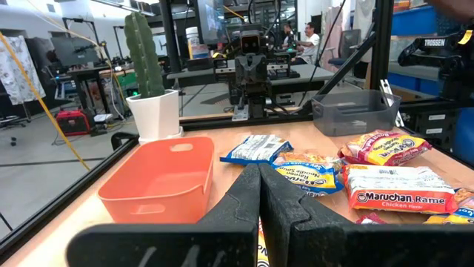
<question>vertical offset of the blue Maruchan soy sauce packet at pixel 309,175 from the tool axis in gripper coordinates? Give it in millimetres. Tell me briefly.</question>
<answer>Move the gripper 137 mm down.</answer>
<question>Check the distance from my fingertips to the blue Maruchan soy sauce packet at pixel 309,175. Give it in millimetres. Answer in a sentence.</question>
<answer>From the fingertips, the distance to the blue Maruchan soy sauce packet at pixel 309,175 comes to 301 mm.</answer>
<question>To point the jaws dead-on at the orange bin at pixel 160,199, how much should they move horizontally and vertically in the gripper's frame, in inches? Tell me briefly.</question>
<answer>Move the gripper 4.2 in left and 4.6 in down.</answer>
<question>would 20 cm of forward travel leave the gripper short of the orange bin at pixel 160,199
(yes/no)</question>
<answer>No</answer>
